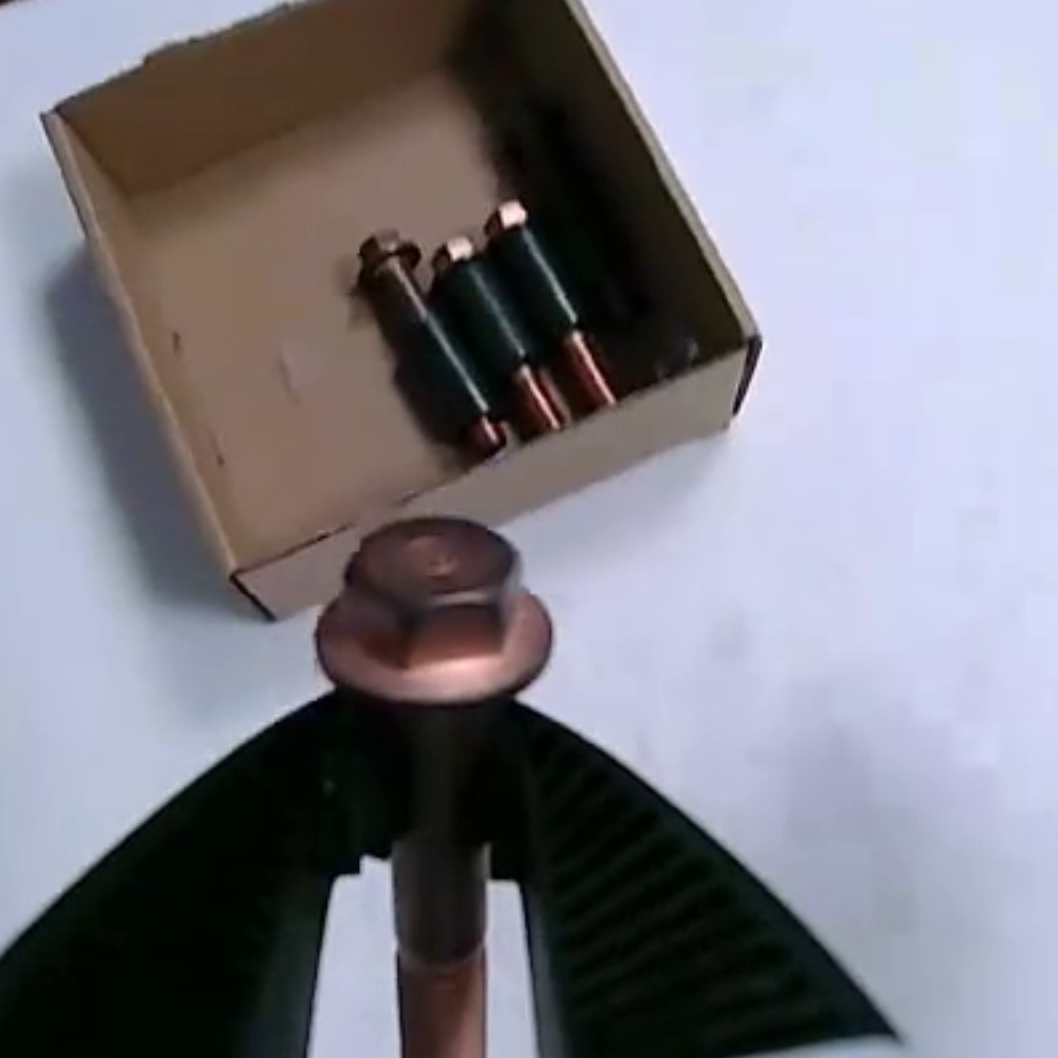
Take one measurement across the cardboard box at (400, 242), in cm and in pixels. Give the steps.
Real size ≈ 16.5 cm
Edge pixels: (297, 1), (518, 516)
Apparent size = sqrt((518 - 297)^2 + (516 - 1)^2) = 560 px
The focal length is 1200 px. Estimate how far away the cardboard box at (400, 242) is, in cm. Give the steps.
Depth = focal length * real size / apparent size = 1200 * 16.5 / 560 = 35.4 cm
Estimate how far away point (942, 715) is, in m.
0.332
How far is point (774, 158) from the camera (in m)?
0.385
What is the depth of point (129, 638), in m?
0.354
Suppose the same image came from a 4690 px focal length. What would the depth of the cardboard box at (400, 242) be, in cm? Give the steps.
Depth = focal length * real size / apparent size = 4690 * 16.5 / 560 = 138.2 cm
